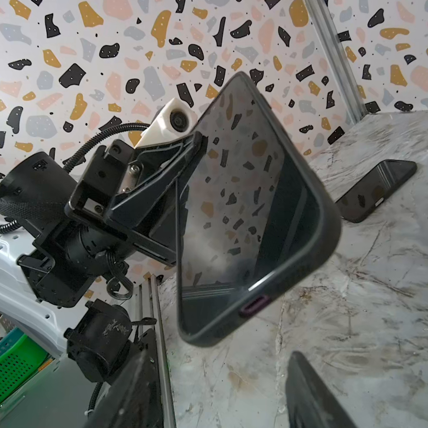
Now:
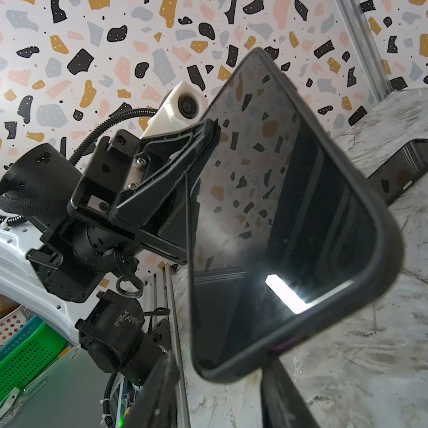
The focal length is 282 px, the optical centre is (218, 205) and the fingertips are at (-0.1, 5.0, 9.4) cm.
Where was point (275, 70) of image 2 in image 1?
[256, 94]
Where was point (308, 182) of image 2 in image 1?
[297, 202]
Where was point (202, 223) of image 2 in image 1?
[191, 238]
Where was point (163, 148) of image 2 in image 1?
[155, 157]
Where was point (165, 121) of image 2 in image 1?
[158, 133]
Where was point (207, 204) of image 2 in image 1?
[196, 219]
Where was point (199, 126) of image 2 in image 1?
[188, 138]
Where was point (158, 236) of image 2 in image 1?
[149, 237]
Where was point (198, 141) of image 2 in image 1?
[187, 150]
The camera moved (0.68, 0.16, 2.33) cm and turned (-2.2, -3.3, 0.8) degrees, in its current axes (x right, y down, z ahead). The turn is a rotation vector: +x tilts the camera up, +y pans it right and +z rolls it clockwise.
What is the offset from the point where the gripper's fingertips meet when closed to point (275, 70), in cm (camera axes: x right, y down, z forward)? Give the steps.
Same point in image 1: (256, 94)
Lens distortion: small, but non-square pixels can throw off triangulation
Depth by eye ≈ 13.1 cm
Right of the camera ≈ 2.7 cm
Down from the camera ≈ -5.9 cm
Offset = (right, down, depth) - fingertips = (2.7, -5.9, 13.1) - (-0.1, 5.0, 9.4) = (2.8, -10.9, 3.7) cm
Between the fingers? no
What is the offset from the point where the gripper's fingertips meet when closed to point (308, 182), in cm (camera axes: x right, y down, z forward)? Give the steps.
Same point in image 1: (297, 202)
Lens distortion: small, but non-square pixels can throw off triangulation
Depth by eye ≈ 8.2 cm
Right of the camera = (x - centre x) × depth / focal length = (308 - 218) × 8.2 / 282 = 2.6 cm
Down from the camera = (y - centre y) × depth / focal length = (182 - 205) × 8.2 / 282 = -0.7 cm
Offset = (right, down, depth) - fingertips = (2.6, -0.7, 8.2) - (-0.1, 5.0, 9.4) = (2.7, -5.7, -1.2) cm
Between the fingers? no
